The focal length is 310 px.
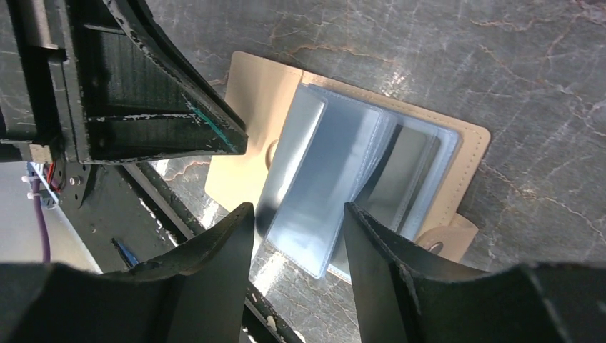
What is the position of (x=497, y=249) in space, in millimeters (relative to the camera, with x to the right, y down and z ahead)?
(90, 35, 140)

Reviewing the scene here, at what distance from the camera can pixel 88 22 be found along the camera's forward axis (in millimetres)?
124

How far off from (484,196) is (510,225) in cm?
1.6

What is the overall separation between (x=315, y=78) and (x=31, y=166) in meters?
0.420

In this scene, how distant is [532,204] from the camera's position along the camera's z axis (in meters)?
0.132

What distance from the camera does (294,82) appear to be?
18.0 cm

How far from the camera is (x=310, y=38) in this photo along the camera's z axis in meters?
0.177

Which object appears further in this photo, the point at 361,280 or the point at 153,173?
the point at 153,173

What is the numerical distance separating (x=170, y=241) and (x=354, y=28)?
22.2 cm

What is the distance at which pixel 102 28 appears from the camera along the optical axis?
4.97 inches

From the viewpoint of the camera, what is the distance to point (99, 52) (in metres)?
0.133

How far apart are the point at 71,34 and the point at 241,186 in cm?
12.3

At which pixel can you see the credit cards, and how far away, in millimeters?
(400, 172), 154 millimeters

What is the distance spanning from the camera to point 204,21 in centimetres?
21.8

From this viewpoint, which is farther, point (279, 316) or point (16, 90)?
point (279, 316)

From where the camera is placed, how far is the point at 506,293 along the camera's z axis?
0.037 metres

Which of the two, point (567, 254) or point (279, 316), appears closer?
point (567, 254)

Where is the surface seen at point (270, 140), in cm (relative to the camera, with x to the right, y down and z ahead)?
(-1.9, -2.0, 19.3)
